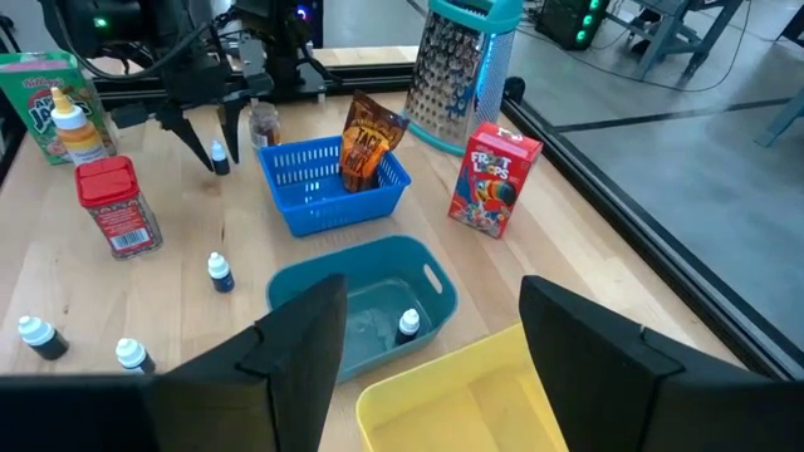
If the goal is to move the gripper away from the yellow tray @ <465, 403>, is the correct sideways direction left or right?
Left
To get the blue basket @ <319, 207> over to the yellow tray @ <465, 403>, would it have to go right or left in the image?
Right
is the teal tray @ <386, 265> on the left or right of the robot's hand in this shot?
Left
